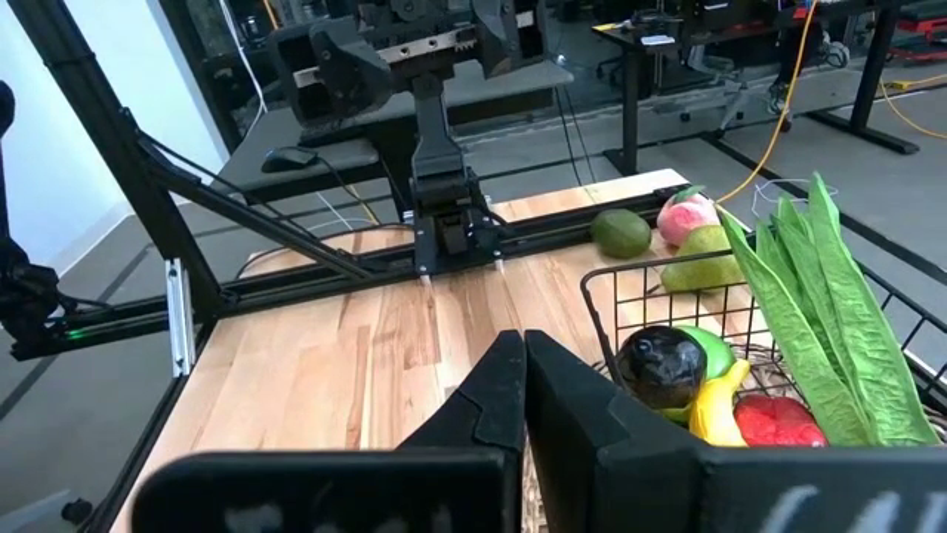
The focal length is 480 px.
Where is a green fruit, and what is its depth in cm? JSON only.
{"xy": [619, 228], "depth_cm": 62.9}
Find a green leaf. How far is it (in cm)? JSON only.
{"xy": [833, 406], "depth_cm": 32.8}
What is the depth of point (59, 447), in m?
1.644
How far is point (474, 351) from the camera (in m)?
0.550
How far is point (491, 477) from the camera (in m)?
0.034
